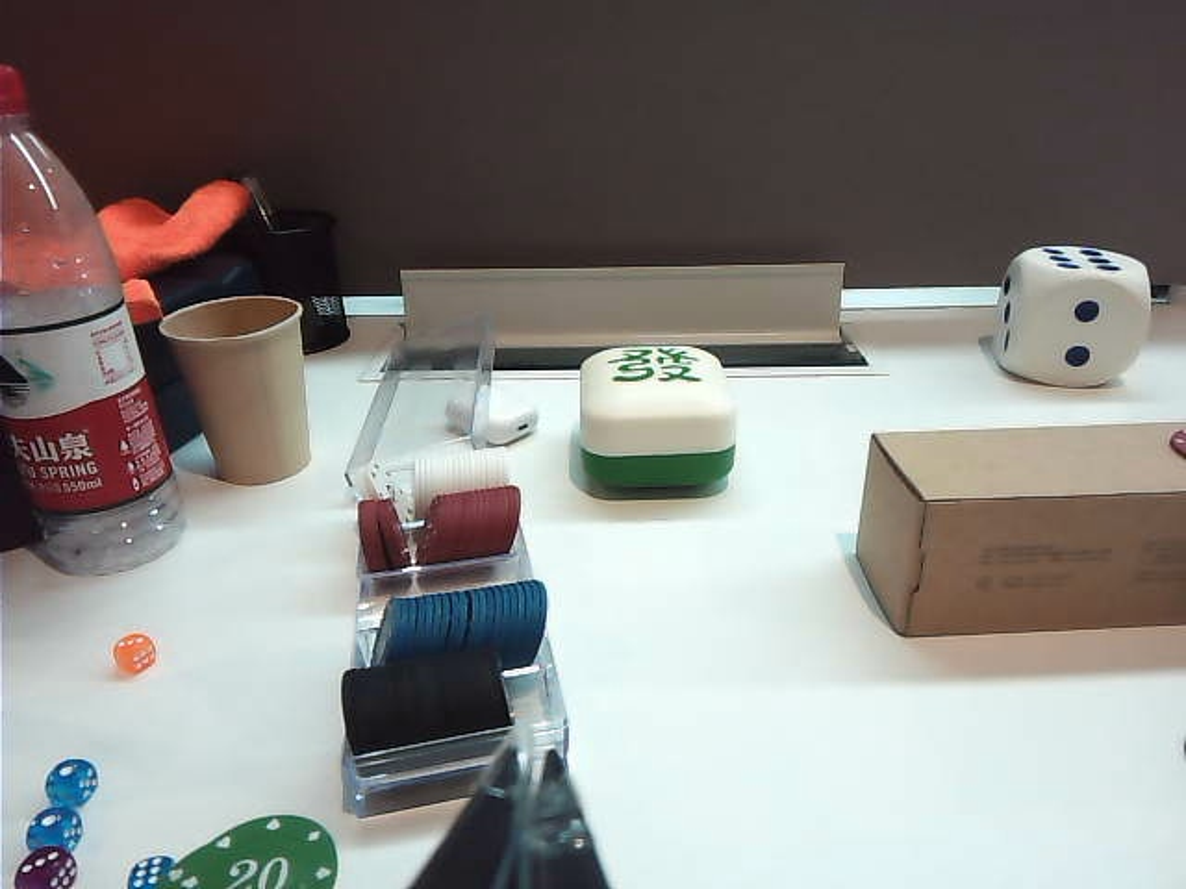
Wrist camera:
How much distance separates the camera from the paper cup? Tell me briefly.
Maybe 463 mm.
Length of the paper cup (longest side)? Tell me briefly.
109 mm end to end.
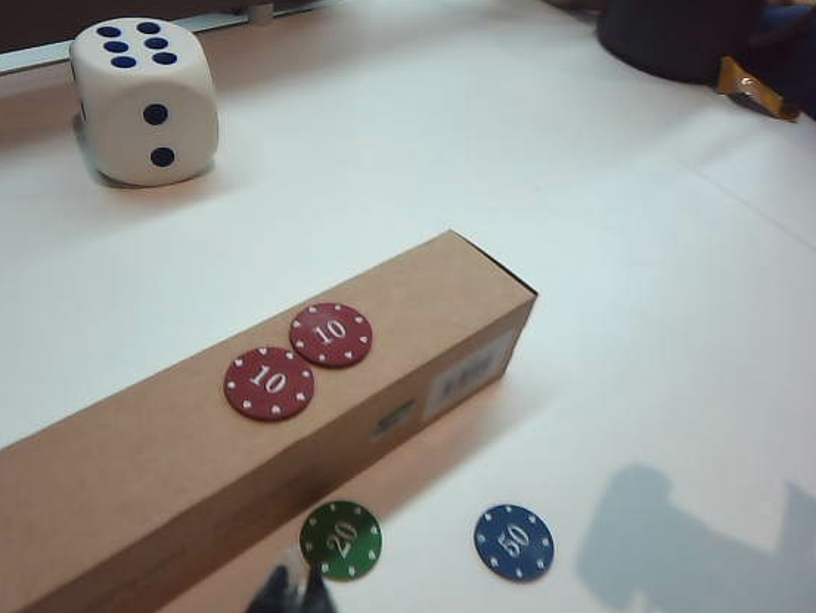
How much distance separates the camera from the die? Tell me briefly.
Maybe 419 mm.
